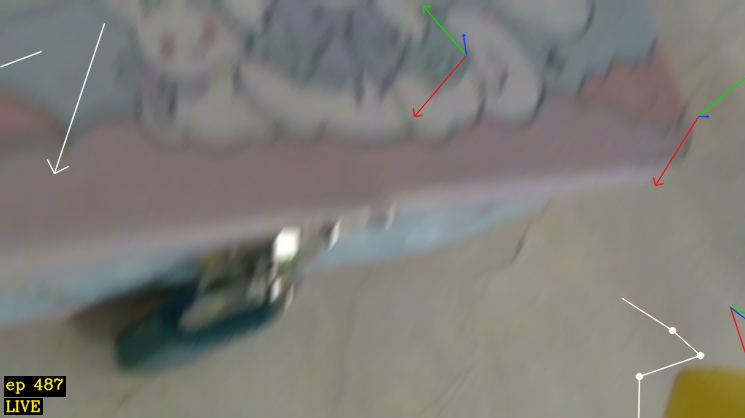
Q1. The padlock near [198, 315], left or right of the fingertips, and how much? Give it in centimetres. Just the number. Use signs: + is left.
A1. 1.5

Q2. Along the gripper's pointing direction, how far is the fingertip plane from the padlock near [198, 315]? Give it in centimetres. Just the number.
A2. 2.9

